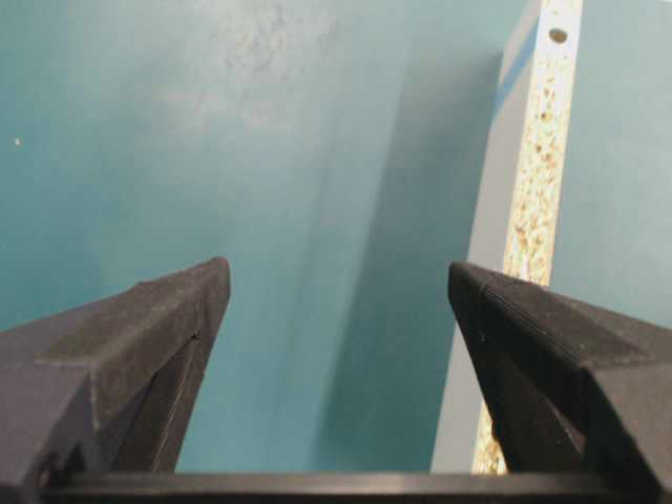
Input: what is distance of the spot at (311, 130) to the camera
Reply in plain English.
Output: The camera is 27.6 centimetres from the spot at (311, 130).
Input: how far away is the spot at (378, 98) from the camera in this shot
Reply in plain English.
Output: Around 28.5 centimetres.
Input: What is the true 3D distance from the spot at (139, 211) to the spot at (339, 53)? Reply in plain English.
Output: Best guess: 11.0 centimetres.
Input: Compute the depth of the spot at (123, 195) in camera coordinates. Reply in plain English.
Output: I'd say 25.8 centimetres.
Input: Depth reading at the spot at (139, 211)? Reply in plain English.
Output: About 25.7 centimetres.
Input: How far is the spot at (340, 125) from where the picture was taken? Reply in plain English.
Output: Roughly 27.9 centimetres from the viewpoint.
